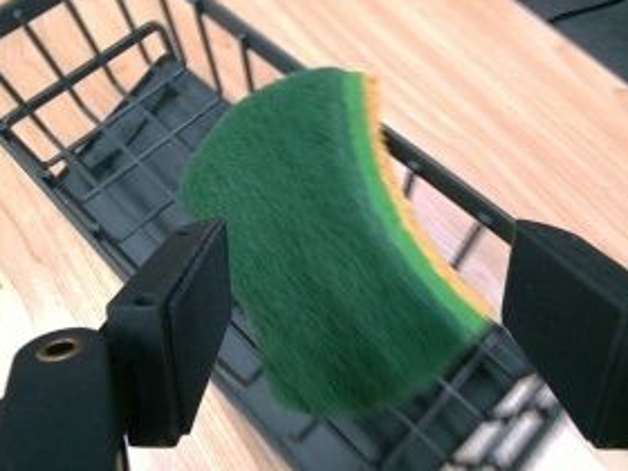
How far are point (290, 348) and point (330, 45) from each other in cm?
22.5

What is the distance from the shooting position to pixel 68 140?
284mm

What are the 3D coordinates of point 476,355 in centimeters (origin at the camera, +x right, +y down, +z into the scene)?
(6.5, 4.8, 19.3)

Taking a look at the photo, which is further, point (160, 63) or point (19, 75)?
point (19, 75)

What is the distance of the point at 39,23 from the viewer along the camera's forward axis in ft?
1.053

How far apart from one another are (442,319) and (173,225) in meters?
0.150

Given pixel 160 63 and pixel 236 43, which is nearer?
pixel 160 63

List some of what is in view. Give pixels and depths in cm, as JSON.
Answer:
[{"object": "yellow-orange backing", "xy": [416, 234], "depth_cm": 13.3}]

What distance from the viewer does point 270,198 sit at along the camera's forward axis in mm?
148

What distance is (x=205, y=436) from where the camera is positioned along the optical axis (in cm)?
21.4

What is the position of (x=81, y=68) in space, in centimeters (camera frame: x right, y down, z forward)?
(-10.6, -7.7, 22.6)

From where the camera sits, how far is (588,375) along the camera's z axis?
7.3cm

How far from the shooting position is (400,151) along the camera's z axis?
0.157m

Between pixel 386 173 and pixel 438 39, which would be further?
pixel 438 39

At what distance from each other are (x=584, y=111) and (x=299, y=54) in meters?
0.177

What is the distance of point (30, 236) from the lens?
0.846 ft

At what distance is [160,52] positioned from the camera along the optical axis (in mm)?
309

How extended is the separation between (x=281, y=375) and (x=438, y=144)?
17.7 centimetres
